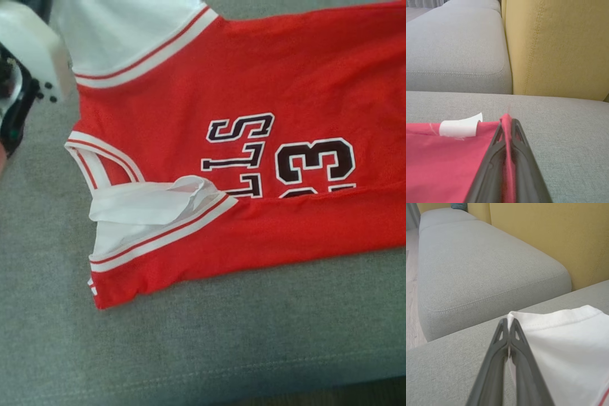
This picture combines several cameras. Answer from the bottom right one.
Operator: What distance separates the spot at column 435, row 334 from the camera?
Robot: 39cm
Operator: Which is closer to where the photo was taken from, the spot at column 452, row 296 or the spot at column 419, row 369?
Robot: the spot at column 419, row 369
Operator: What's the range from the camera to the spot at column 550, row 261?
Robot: 56cm
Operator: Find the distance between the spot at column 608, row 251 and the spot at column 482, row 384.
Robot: 58cm
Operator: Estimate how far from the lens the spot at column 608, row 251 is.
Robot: 46cm
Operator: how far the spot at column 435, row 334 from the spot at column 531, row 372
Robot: 40cm
